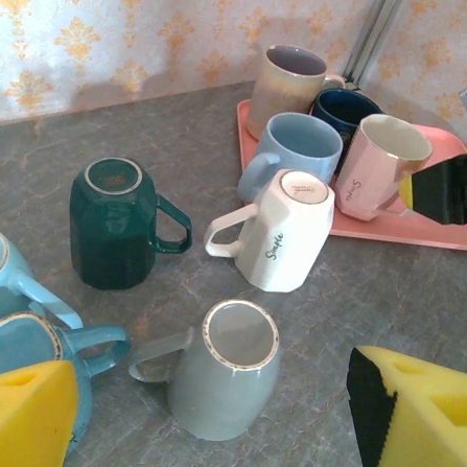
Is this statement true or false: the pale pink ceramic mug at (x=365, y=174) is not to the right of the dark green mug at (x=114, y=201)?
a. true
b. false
b
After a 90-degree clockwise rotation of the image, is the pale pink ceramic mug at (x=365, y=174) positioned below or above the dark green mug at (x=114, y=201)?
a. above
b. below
b
